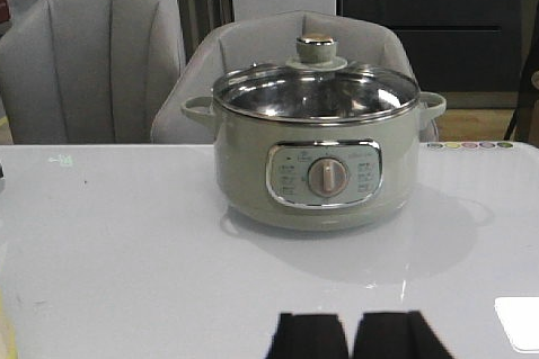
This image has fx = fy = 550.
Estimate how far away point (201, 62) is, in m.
0.961
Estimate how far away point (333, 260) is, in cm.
58.6
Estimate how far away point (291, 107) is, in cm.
56.9
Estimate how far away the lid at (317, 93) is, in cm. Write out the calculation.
Actual size ≈ 23.2 cm
Edge pixels: (213, 96), (418, 91)
Size in the image = √((418 − 213)² + (96 − 91)²) = 205 px
Distance from the camera = focal length × actual size ÷ size in the image = 550 × 23.2 ÷ 205 = 62.2 cm
